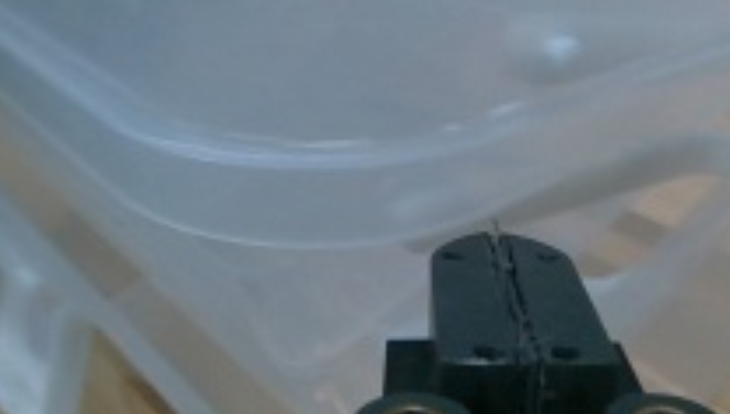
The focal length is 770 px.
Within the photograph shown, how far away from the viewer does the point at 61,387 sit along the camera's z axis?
0.220 metres

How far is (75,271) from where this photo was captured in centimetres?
21.1

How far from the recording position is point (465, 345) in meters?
0.082

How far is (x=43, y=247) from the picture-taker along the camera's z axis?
0.718 ft
